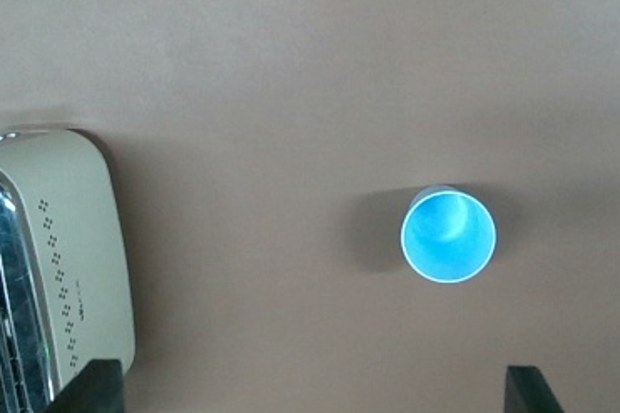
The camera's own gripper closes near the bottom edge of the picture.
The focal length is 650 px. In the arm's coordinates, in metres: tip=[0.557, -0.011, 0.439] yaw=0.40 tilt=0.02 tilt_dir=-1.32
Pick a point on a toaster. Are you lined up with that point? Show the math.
Toaster: pixel (0, 224)
Spot straight below the gripper: (347, 172)
Gap right in the image ≈ -0.231 m
Gap up in the image ≈ -0.009 m
Image right, in the arm's axes = (cos(yaw), sin(yaw)) = (cos(0.40), sin(0.40)) = (0.921, 0.389)
Image up, in the arm's axes = (-sin(yaw), cos(yaw)) = (-0.389, 0.921)
Move = gap right · image right + gap up · image up = -0.231 · (0.921, 0.389) + (-0.009) · (-0.389, 0.921) = (-0.209, -0.098) m
Goal = tip + move = (0.557, -0.011) + (-0.209, -0.098) = (0.348, -0.109) m
Distance to move = √((-0.209)² + (-0.098)²) = 0.231 m
Lined up (within 0.02 m)? 0.231 ≥ 0.02, so no
